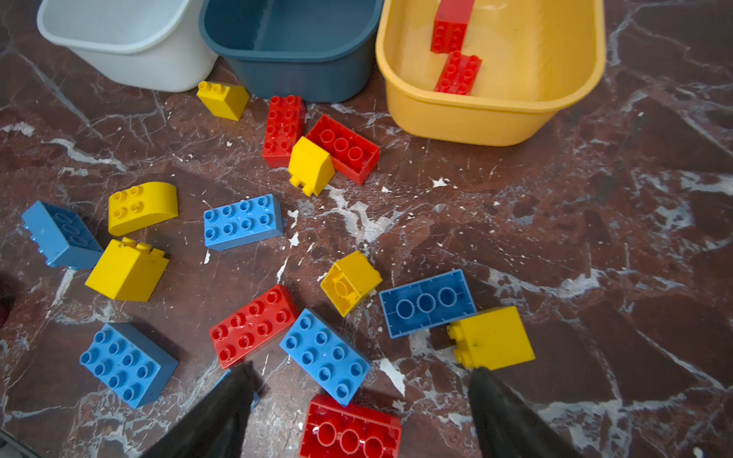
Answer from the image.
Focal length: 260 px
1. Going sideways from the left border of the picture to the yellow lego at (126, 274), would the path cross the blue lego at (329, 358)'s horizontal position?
No.
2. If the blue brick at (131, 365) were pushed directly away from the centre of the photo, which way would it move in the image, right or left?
Left.
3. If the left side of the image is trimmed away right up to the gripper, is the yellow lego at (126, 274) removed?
Yes.
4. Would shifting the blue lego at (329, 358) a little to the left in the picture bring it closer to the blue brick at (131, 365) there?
Yes.
